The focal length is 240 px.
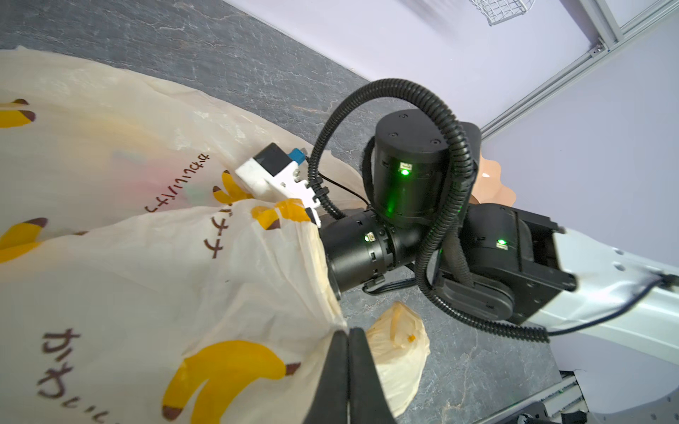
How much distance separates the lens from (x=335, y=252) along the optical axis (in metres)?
0.184

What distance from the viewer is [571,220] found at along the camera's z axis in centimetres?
65.9

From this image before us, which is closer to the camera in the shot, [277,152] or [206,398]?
[206,398]

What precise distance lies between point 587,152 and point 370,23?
0.668 meters

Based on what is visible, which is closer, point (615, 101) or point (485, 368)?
point (485, 368)

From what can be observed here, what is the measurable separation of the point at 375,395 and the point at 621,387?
2.906 feet

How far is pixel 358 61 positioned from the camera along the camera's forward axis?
62.8cm

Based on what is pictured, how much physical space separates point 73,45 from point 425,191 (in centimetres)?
45.0

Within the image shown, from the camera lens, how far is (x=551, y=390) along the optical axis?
1.786 ft

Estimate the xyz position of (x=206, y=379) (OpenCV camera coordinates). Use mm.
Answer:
(-58, 68, 101)

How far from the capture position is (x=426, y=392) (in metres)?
0.371

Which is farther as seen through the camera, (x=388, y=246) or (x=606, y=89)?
(x=606, y=89)

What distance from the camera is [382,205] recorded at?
0.598 feet

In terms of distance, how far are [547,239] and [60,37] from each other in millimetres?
558

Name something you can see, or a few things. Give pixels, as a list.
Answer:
- plastic bag (146, 286)

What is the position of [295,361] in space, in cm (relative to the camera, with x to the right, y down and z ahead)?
(-1.9, 5.9, 9.8)

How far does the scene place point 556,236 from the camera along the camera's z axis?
7.08 inches

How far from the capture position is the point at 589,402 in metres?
0.599
